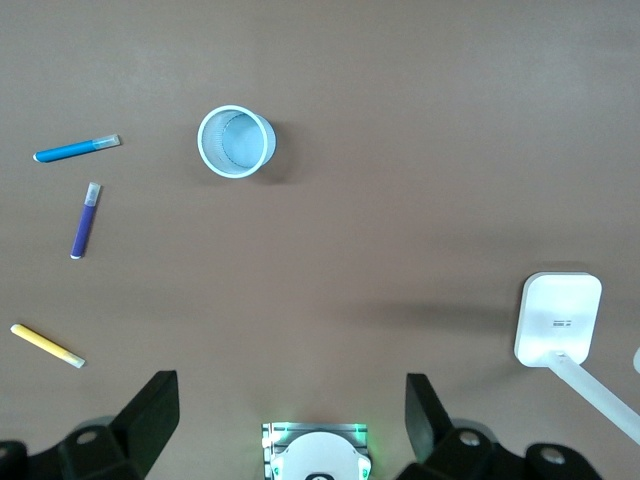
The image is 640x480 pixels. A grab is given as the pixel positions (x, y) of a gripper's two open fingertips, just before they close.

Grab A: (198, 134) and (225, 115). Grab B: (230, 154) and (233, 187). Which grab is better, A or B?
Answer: B

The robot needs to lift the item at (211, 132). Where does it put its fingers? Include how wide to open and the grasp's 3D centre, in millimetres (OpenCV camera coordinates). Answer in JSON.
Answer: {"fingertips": [[212, 180], [230, 152]], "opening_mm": 48, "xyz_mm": [-139, -102, 529]}

